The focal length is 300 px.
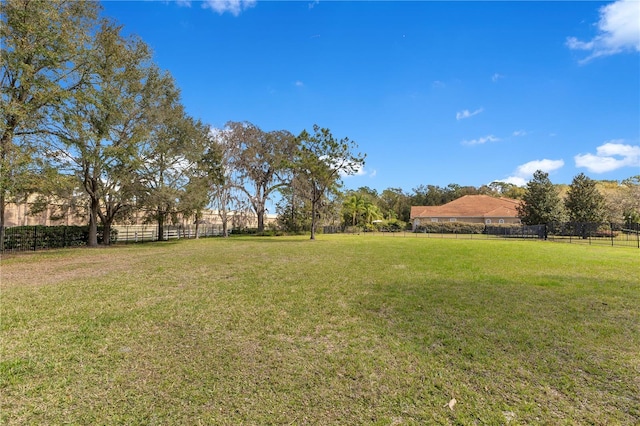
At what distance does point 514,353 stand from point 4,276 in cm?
1094

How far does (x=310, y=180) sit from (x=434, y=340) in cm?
2237

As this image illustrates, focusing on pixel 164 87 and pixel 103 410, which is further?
pixel 164 87

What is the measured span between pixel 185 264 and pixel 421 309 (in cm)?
764

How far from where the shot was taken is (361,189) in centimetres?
6366

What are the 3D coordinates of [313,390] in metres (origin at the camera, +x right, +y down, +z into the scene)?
(-0.05, 1.50, 2.55)

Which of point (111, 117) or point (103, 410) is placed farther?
point (111, 117)

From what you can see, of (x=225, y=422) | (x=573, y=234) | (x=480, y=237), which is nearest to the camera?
(x=225, y=422)

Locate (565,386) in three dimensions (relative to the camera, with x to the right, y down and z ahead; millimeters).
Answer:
(2126, 1503, 2621)

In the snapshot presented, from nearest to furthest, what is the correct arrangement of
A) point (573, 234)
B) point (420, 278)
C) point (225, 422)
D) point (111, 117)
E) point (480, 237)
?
point (225, 422), point (420, 278), point (111, 117), point (573, 234), point (480, 237)

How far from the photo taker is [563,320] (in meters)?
4.30

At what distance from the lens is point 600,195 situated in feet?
100

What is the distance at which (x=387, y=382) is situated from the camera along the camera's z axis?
269cm

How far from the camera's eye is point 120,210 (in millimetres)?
19297

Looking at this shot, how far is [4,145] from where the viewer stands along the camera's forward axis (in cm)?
1020

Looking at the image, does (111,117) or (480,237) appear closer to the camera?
(111,117)

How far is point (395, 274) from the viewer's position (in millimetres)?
7863

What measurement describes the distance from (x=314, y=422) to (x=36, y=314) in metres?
4.78

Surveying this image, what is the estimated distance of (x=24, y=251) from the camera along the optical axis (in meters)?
13.7

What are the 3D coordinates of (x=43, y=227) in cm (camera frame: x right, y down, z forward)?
(-1400, 73, 1533)

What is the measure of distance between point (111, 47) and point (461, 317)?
59.1ft

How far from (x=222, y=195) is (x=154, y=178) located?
9.58m

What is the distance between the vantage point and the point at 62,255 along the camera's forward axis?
12195 millimetres
